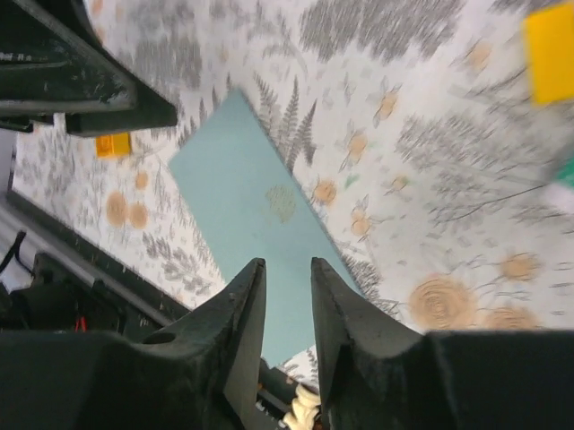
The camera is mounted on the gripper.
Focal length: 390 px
- L/R of the yellow block near x=556, y=47 w.r.t. gripper: Right.
- the yellow block near x=556, y=47 depth: 0.208 m.
